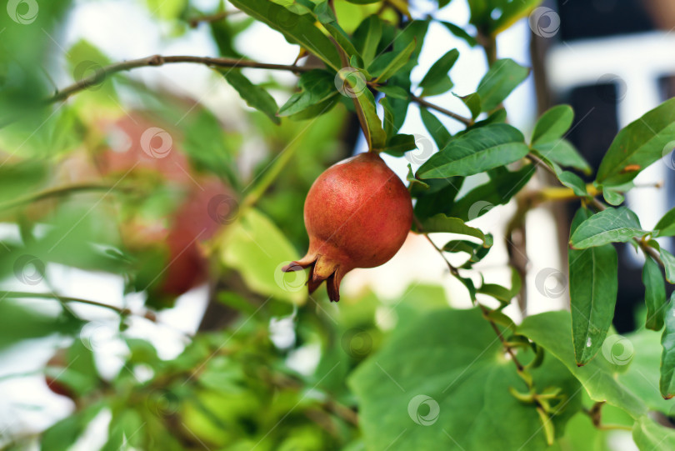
**Is the camera more than 0.7 meters away from the pomegranate fruit at pixel x=352, y=221? Write 1 for yes and 0 for no.**
0

**Measure the twig at pixel x=636, y=240 to the green leaf at pixel x=591, y=293, straight line. Answer in m. Just the number.**
0.045

**If I'm looking through this camera, how far away is the surface at x=658, y=318 in m? Just the number.**
0.305

